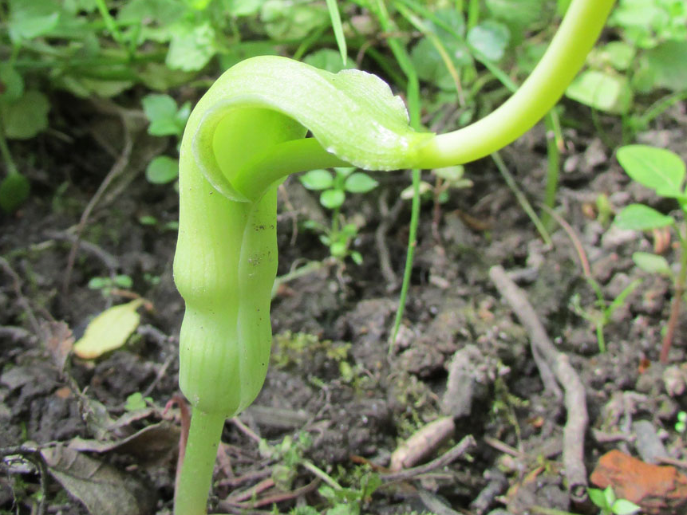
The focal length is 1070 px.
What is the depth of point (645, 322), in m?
0.15
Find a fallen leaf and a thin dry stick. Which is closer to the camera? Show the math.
Fallen leaf: at (100, 497), depth ≈ 12.4 cm
Thin dry stick: at (561, 374), depth ≈ 14.5 cm
Compare the depths: 12.4 < 14.5
Answer: fallen leaf
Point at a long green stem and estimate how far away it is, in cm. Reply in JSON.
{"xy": [197, 467], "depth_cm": 11.8}
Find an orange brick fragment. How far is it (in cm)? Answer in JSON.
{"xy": [645, 483], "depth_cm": 13.1}
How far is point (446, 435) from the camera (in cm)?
13.8
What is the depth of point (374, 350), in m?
0.15
